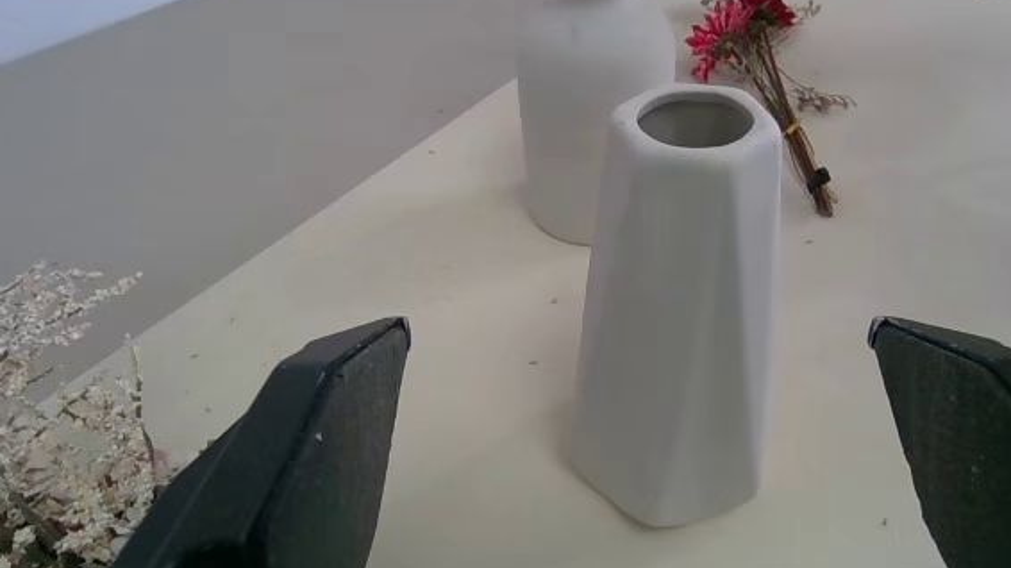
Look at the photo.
How wide must the gripper open to fit around the faceted vase? Measure in inches. Digits only.
2.2

Report the depth value at the faceted vase. Measure in inches. Digits only.
7.5

